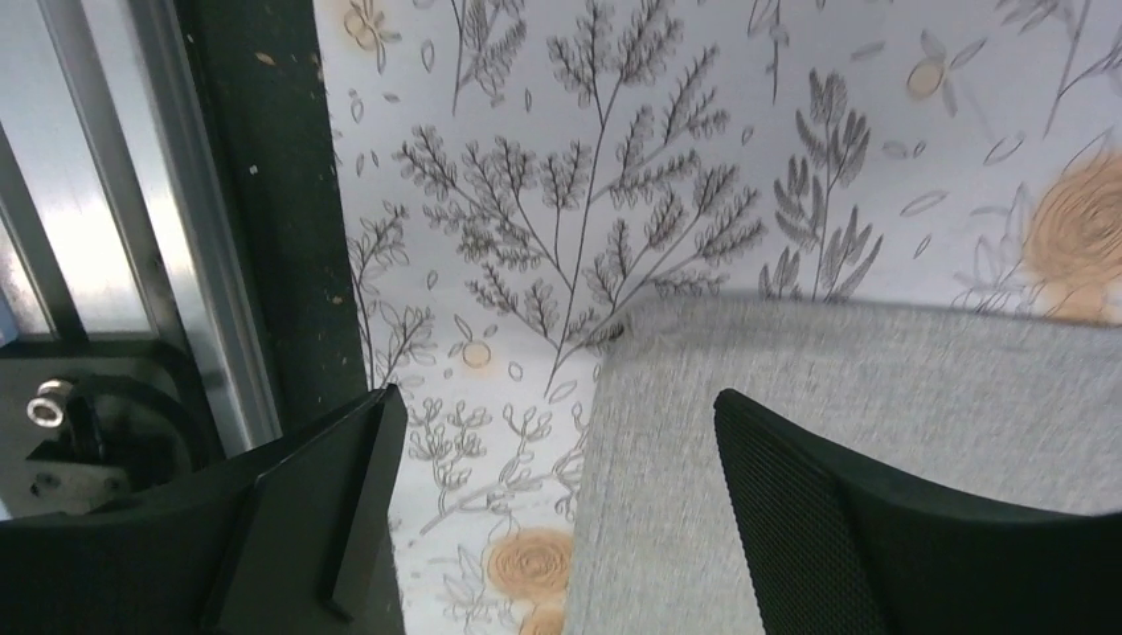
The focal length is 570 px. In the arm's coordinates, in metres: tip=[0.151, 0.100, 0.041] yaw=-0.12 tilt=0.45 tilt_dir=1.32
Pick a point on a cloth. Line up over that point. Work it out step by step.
Cloth: pixel (971, 397)
Where the gripper would land: (550, 339)
Offset right in the image ≈ 0.147 m
Offset up in the image ≈ -0.025 m
Image right, in the arm's axes = (cos(yaw), sin(yaw)) = (cos(-0.12), sin(-0.12)) = (0.993, -0.120)
Image up, in the arm's axes = (-sin(yaw), cos(yaw)) = (0.120, 0.993)
Move = offset right * image right + offset up * image up = 0.147 * (0.993, -0.120) + (-0.025) * (0.120, 0.993) = (0.143, -0.042) m
New position = tip + move = (0.151, 0.100) + (0.143, -0.042) = (0.294, 0.058) m
Length of the move = sqrt(0.143^2 + (-0.042)^2) = 0.149 m
Lined up to begin with (within 0.02 m)? 0.149 >= 0.02, so no
